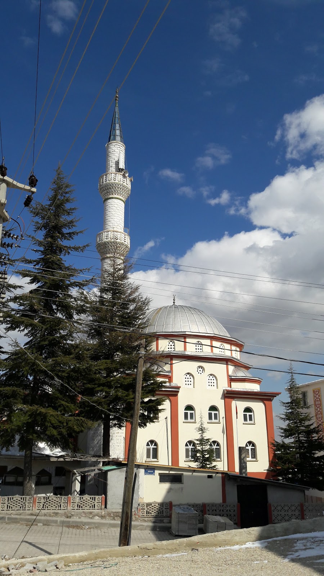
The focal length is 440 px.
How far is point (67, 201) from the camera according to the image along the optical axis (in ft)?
72.7

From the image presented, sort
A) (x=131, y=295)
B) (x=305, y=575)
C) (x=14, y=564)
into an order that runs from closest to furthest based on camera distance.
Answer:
(x=305, y=575)
(x=14, y=564)
(x=131, y=295)

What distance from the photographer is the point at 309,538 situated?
9.80 meters

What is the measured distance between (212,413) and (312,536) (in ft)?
62.5

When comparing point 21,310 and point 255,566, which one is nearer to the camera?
point 255,566

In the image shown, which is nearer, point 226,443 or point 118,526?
point 118,526

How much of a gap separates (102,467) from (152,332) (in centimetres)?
1003

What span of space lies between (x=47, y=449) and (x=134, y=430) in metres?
12.7

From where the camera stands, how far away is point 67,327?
1978 centimetres

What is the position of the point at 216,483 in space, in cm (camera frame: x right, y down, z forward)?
(246, 881, 2002)

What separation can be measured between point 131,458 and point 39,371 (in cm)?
838

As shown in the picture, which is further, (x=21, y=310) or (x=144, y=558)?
(x=21, y=310)

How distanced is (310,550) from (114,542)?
778cm

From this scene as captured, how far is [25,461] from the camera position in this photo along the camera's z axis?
62.0ft

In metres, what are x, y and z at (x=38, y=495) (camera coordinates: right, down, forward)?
(-4.91, 8.26, 17.62)

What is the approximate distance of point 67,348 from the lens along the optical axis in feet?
67.3

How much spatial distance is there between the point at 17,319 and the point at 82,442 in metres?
11.1

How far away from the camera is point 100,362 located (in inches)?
841

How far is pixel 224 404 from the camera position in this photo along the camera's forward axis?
95.7 ft

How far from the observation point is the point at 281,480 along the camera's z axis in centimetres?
2567

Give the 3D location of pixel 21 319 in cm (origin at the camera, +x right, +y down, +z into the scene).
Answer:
(-601, 134, 1903)

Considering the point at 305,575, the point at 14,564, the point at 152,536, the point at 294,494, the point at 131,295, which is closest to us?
the point at 305,575

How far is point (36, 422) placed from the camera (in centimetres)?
1794
